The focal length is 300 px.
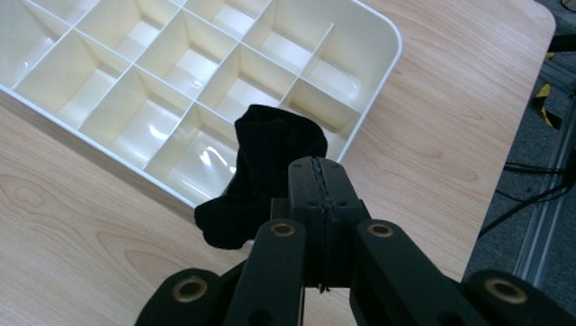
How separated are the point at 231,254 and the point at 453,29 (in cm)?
33.2

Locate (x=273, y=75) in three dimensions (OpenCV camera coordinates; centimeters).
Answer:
(-1.2, -7.6, 25.6)

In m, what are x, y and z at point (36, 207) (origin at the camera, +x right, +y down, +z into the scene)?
(-0.209, 0.037, 0.244)

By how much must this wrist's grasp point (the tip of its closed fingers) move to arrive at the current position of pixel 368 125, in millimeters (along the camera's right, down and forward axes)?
(71, -43, 177)

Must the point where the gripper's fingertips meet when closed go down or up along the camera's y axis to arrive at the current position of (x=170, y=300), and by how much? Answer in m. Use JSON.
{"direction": "down", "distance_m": 0.018}

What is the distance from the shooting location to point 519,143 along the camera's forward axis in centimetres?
98.0

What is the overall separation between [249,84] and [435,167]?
19.7 cm

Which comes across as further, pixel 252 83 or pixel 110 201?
pixel 252 83

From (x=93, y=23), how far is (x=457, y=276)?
0.387m

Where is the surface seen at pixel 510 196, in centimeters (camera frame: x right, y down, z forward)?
(71.3, 10.8, 93.9)

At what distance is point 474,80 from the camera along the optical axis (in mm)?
313

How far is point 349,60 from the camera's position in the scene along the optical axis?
0.279 meters

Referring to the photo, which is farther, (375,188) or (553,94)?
(553,94)

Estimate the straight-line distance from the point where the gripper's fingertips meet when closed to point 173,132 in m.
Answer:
0.147

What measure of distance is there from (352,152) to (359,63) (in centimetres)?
8.4

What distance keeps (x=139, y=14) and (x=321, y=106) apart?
0.656ft

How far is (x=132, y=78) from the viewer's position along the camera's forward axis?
0.779 ft

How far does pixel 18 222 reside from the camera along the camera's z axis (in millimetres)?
240

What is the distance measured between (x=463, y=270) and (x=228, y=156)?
0.237m

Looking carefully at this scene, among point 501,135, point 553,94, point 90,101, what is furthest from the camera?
point 553,94

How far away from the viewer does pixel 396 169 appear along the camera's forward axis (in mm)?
282

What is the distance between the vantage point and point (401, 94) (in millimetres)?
301

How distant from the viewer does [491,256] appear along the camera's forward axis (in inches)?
35.24

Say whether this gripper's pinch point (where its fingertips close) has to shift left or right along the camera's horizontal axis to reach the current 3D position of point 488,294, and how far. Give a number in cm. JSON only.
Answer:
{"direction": "right", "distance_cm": 2.8}

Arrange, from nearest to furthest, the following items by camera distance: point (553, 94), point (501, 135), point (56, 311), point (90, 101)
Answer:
point (56, 311) < point (90, 101) < point (501, 135) < point (553, 94)

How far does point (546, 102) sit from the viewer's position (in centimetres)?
102.6

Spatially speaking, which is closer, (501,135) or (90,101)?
(90,101)
